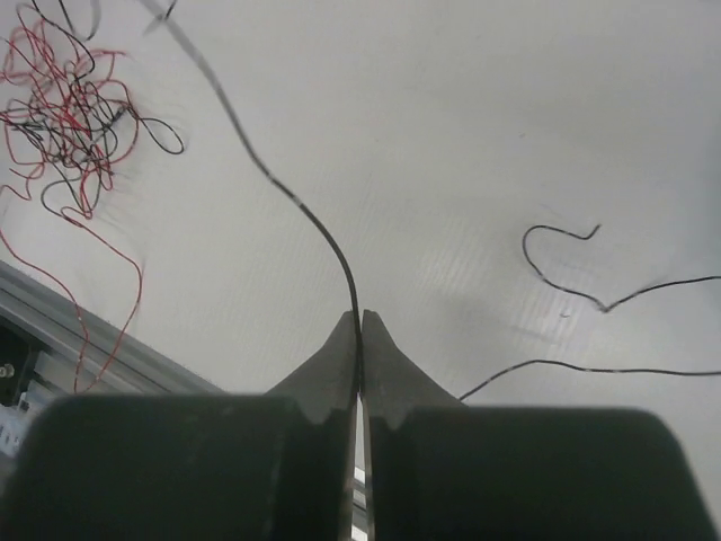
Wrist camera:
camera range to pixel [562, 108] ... 30.0 centimetres
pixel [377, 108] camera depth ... 33.7 centimetres
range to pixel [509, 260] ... 30.6 centimetres
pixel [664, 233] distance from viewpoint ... 28.1 centimetres
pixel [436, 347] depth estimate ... 31.8 centimetres
